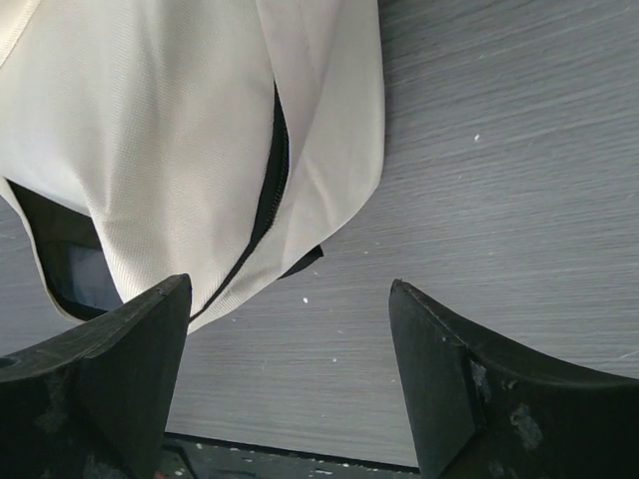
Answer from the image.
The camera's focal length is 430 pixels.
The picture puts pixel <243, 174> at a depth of 7 inches.
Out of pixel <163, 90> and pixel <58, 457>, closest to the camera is pixel <58, 457>.
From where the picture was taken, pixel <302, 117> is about 7 inches away.
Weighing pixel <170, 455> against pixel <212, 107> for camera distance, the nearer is pixel <212, 107>.
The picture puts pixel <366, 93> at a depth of 9 inches.
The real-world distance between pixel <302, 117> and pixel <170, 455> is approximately 21 inches.
